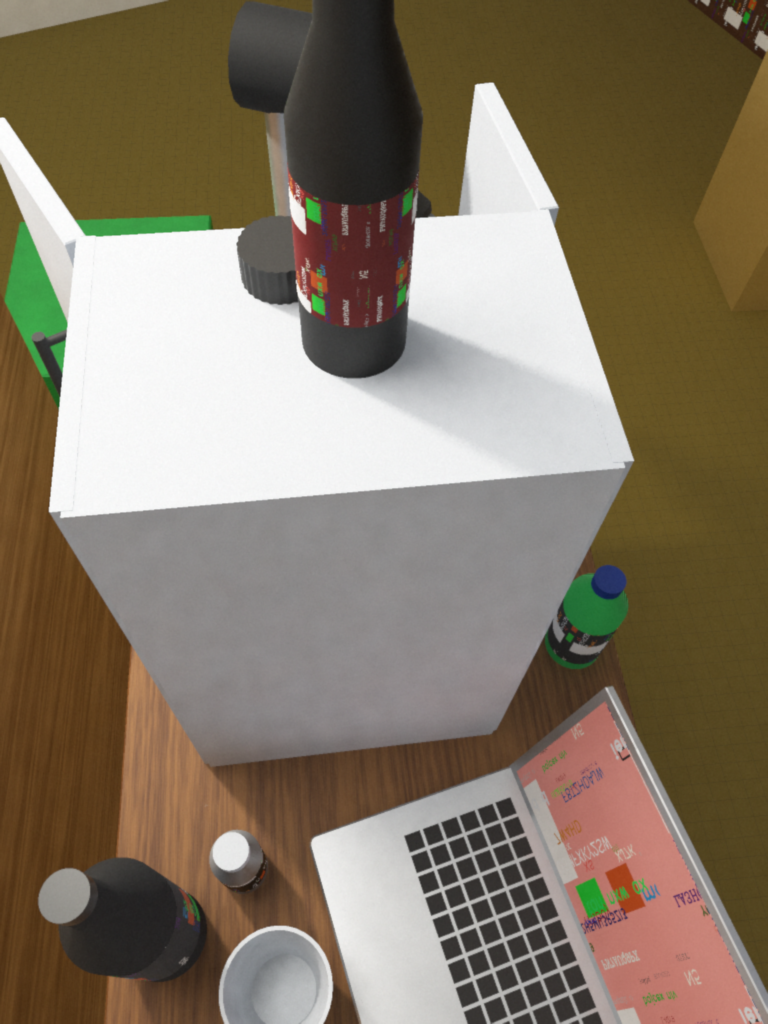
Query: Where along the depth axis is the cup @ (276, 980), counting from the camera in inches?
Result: 28.5 in
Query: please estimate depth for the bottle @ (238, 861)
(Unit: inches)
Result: 27.0 in
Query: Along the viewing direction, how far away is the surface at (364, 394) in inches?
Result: 17.7 in
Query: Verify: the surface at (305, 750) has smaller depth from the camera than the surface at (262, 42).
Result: No
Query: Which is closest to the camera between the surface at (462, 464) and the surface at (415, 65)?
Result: The surface at (462, 464)
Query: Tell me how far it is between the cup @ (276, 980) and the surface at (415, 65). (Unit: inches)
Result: 119.0 in
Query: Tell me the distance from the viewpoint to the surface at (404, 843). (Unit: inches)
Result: 30.7 in
